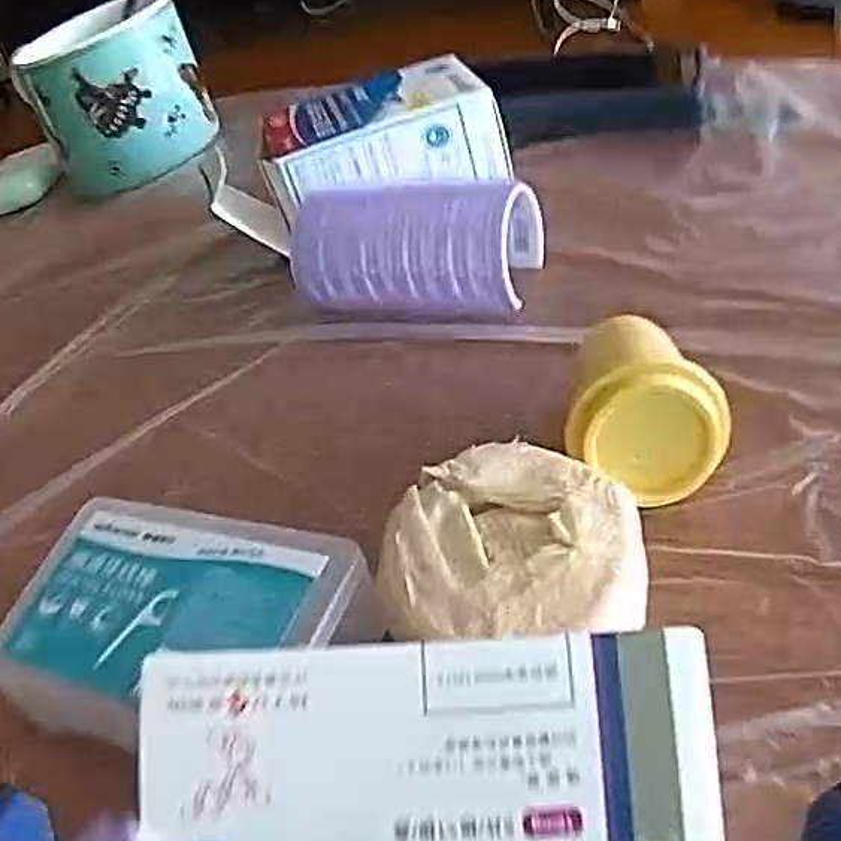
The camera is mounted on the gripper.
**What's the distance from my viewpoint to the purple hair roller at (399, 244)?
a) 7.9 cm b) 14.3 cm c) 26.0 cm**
c) 26.0 cm

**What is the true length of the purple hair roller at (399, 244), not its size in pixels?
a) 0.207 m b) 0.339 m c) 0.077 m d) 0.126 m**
c) 0.077 m

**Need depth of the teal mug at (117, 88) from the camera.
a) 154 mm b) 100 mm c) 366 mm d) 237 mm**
c) 366 mm

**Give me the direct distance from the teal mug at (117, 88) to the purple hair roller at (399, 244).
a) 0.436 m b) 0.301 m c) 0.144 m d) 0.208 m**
d) 0.208 m

